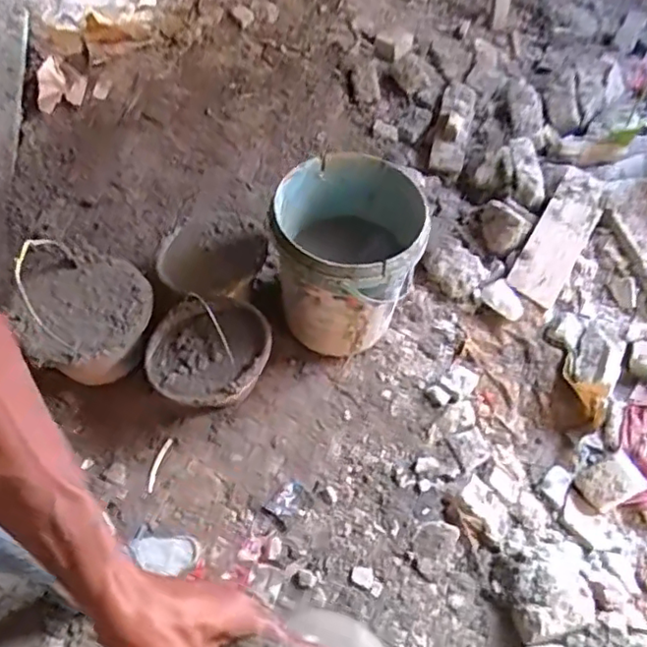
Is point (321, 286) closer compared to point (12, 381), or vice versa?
point (12, 381)

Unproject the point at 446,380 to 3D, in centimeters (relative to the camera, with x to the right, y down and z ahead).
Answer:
(27.5, 12.6, 136.1)

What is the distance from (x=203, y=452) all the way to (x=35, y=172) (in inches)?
36.04

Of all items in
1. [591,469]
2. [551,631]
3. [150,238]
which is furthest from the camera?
[150,238]

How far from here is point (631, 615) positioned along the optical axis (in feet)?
3.894

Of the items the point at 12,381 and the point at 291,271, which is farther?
the point at 291,271

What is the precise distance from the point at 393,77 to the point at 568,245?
0.793 meters

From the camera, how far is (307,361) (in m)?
1.411

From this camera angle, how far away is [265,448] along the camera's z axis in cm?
132.2

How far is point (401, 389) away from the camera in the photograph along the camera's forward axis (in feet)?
4.499

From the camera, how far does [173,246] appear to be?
4.559 feet

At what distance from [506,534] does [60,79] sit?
170.9 cm

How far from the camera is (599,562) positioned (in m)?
1.230

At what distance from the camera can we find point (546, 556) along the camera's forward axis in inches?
46.07

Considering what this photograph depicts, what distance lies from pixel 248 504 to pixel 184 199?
0.799 meters

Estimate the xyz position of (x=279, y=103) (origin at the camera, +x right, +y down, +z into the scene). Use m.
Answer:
(-0.134, -0.674, 1.874)

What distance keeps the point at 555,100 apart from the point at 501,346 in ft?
2.418

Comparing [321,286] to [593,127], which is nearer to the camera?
[321,286]

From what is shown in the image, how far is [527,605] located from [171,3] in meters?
2.126

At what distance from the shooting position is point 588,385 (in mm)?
1341

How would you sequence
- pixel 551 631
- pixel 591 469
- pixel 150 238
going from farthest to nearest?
pixel 150 238, pixel 591 469, pixel 551 631

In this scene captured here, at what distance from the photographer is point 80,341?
125.7cm

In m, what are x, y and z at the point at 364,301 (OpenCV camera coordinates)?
(0.079, -0.043, 1.175)
